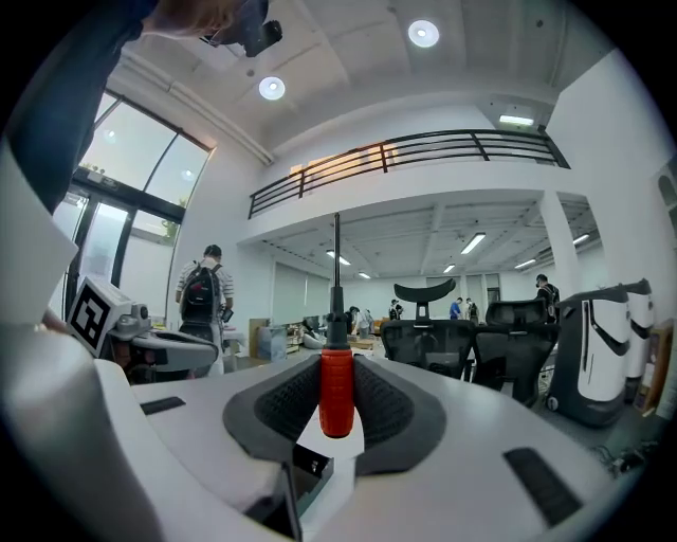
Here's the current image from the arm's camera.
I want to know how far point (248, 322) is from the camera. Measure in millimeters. ~3223 mm
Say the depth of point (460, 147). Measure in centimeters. ~162.8 cm
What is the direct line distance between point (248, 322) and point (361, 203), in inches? ~130.7 in
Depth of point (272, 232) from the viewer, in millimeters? ~2732 mm
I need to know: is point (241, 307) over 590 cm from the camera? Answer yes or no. no
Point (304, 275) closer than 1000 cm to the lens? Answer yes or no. yes
